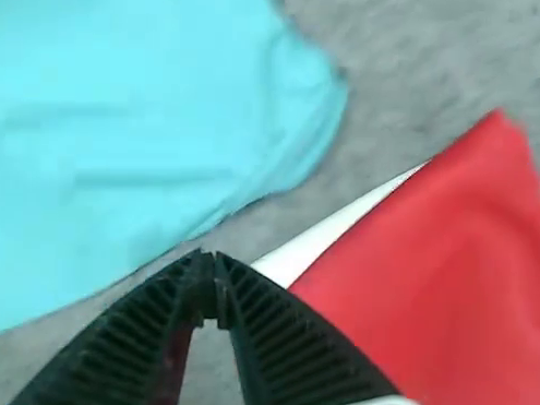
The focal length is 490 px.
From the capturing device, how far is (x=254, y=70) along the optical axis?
220 millimetres

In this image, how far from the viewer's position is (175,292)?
0.115 metres

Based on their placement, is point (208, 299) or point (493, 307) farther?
point (493, 307)

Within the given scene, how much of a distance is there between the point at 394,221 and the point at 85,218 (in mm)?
143

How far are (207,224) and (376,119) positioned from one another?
97mm

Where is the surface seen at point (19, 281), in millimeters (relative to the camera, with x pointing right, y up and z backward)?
(-123, -39, -238)

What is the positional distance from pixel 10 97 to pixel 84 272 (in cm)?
8.9

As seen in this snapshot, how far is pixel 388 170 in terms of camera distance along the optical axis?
0.252 meters

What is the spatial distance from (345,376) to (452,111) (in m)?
0.189

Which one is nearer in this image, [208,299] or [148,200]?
[208,299]

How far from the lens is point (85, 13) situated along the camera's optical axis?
20.0 cm

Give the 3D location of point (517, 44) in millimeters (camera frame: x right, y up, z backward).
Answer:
(116, 74, -239)

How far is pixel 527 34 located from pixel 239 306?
206mm

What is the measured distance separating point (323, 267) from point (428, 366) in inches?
2.94

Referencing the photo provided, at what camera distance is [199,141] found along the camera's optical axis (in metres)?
0.228

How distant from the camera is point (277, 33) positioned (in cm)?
21.6

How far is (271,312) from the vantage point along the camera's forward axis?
108 mm

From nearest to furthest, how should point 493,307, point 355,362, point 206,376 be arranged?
1. point 355,362
2. point 493,307
3. point 206,376

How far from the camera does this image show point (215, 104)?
222 millimetres

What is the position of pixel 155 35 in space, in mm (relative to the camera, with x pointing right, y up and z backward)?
(-48, 71, -207)

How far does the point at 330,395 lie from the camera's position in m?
0.086

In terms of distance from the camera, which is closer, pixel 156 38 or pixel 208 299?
pixel 208 299

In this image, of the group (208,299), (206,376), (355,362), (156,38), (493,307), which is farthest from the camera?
(206,376)
